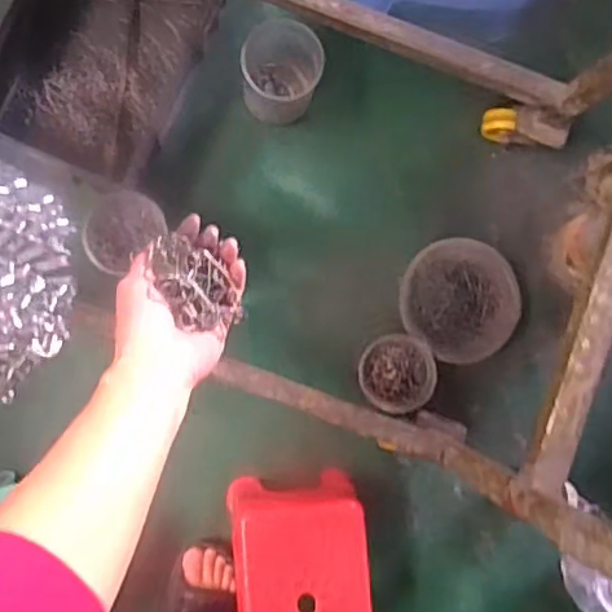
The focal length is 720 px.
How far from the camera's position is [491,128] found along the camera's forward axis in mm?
1038

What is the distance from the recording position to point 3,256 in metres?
0.474

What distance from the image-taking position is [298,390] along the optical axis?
2.869 ft

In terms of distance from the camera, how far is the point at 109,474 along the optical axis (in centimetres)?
39.2

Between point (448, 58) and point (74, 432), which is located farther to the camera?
point (448, 58)

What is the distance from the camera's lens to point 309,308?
105.0cm

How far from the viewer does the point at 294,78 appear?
40.52 inches

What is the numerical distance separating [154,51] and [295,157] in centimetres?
25.5

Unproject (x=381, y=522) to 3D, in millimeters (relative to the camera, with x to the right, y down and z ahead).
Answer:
(103, 299, 1024)

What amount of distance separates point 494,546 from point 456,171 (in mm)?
544

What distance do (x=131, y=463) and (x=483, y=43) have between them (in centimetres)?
88.1

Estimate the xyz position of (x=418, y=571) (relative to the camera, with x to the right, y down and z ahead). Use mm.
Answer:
(156, 370, 1035)

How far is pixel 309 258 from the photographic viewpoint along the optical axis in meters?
1.056

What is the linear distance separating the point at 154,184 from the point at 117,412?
0.633m

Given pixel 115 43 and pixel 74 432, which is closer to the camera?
pixel 74 432

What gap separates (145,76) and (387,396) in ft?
1.859

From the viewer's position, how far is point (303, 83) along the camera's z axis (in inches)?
40.51

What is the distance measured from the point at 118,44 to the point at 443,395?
689mm

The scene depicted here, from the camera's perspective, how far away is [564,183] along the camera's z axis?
111.2cm

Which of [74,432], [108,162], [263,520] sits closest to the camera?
[74,432]

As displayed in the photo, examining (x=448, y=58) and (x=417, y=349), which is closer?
(x=448, y=58)

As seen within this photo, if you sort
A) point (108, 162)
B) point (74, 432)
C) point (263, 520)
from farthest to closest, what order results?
point (108, 162)
point (263, 520)
point (74, 432)

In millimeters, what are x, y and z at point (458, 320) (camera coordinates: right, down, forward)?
(216, 19, 1042)
